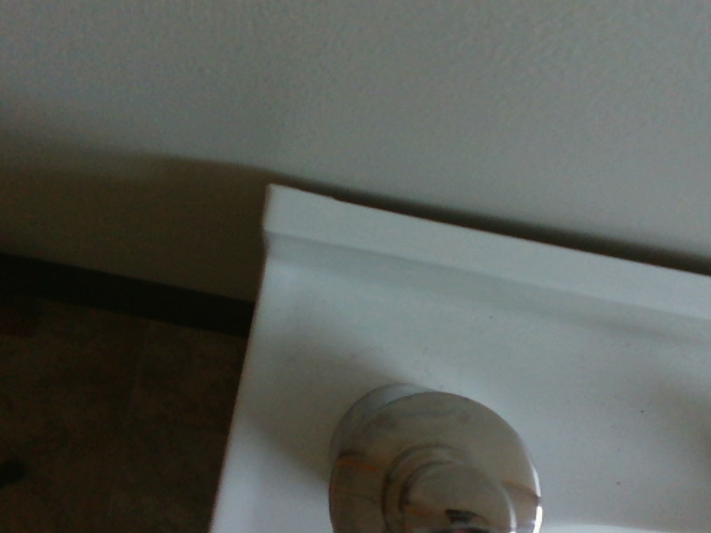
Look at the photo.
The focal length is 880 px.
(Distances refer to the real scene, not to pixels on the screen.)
Straight-line distance, the spot at pixel x=568, y=246 to the spot at pixel x=160, y=88: 19.0 cm.
In this image, the depth of the spot at pixel x=568, y=246 is roughly 38.6 cm.
The nearer to the camera, of the spot at pixel x=627, y=117 and the spot at pixel x=410, y=354, is the spot at pixel x=627, y=117.
Of the spot at pixel x=160, y=88 and the spot at pixel x=277, y=47, nearest the camera position is the spot at pixel x=277, y=47.
